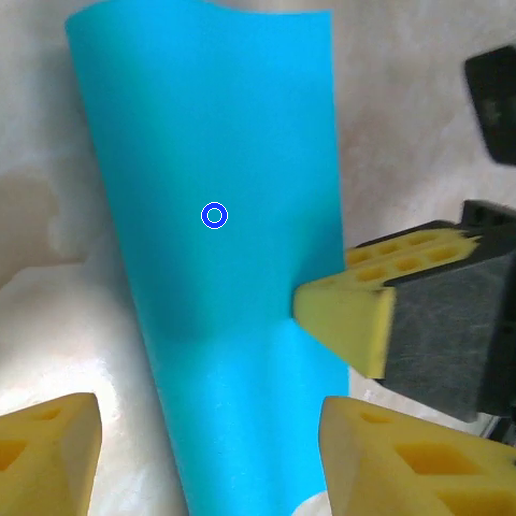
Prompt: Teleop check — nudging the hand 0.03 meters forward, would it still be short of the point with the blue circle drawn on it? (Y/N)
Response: Y

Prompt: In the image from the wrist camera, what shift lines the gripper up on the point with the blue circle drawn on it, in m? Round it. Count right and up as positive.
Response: [0.00, 0.03]

